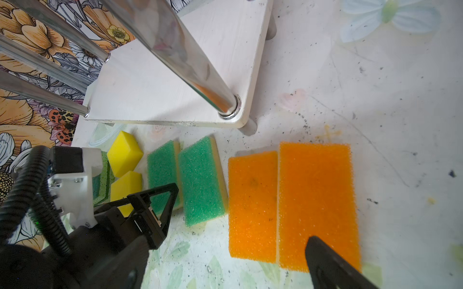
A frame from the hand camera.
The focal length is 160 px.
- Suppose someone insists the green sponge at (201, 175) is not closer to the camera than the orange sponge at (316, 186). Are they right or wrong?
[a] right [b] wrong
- a
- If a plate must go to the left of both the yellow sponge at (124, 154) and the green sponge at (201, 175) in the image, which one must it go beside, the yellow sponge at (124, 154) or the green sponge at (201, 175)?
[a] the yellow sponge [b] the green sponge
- a
